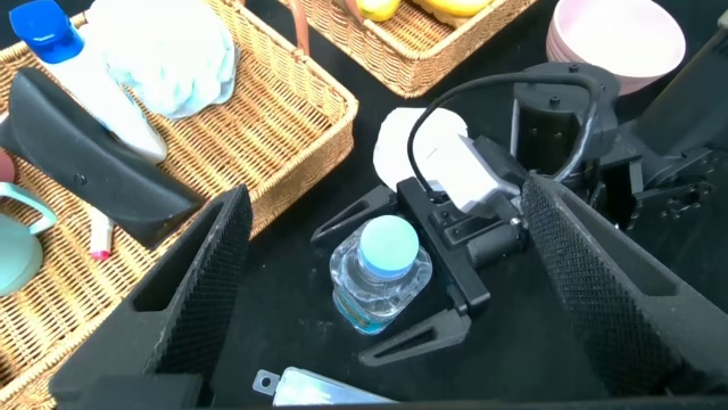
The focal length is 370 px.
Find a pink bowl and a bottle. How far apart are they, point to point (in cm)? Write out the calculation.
Pink bowl: pixel (618, 34), depth ~ 47.1 cm
Bottle: pixel (380, 265), depth ~ 19.2 cm
Gap across the image ~ 41.2 cm
Depth gap = 47.1 - 19.2 = 27.9 cm
Total distance = sqrt(gap across the image**2 + depth gap**2) = sqrt(41.2**2 + 27.9**2) = 49.8 cm
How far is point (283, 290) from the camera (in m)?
0.344
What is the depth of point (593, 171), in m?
0.242
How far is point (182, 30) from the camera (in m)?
0.320
